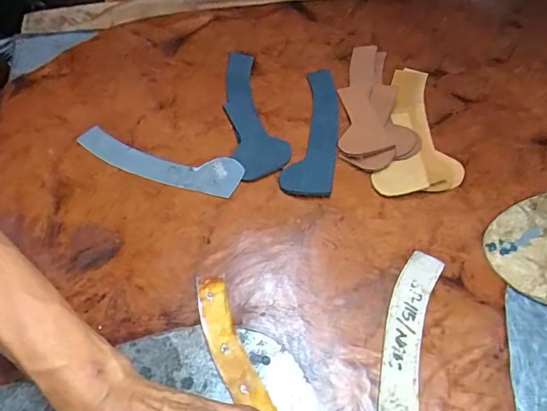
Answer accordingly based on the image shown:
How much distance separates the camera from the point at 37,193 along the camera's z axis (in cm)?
48.5

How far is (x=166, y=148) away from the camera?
536mm

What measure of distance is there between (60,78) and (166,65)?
0.137 metres

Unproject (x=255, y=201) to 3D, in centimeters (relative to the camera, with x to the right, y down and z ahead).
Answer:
(-1.9, -0.4, 48.4)

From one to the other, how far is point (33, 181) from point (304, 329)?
33.0cm

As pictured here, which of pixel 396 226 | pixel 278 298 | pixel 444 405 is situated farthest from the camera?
pixel 396 226

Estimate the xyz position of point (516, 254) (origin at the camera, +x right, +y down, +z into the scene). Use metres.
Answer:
(0.241, 0.049, 0.447)

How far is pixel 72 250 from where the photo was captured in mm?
442

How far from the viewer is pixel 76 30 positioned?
2.163 feet

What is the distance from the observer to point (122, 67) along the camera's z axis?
0.607 metres

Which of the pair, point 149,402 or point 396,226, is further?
point 396,226

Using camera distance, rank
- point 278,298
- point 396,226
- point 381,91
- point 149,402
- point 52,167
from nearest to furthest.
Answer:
point 149,402 < point 278,298 < point 396,226 < point 52,167 < point 381,91

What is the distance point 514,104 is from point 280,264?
0.367 meters

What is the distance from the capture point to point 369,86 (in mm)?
590

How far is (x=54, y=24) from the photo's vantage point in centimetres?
68.8

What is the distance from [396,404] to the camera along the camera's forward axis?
1.194 feet

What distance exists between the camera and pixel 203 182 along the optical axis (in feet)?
1.631

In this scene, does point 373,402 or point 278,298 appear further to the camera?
point 278,298

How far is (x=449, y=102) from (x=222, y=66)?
30.5 centimetres

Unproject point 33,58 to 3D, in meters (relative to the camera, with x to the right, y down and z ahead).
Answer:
(-0.332, -0.203, 0.625)

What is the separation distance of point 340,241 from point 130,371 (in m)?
0.227

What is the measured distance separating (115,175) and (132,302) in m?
0.162

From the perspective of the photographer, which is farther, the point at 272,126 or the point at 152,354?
the point at 272,126
